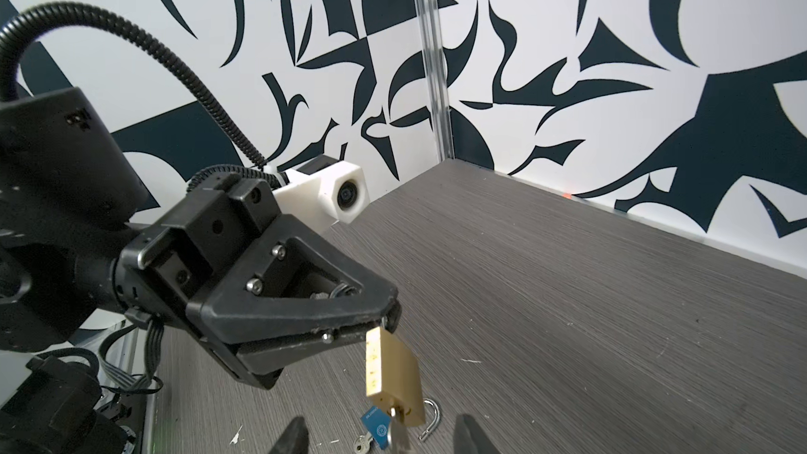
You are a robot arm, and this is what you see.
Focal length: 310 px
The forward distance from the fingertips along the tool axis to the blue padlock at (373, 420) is 16.0 cm.
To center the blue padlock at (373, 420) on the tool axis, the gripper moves 0.7 cm left and 21.0 cm down.
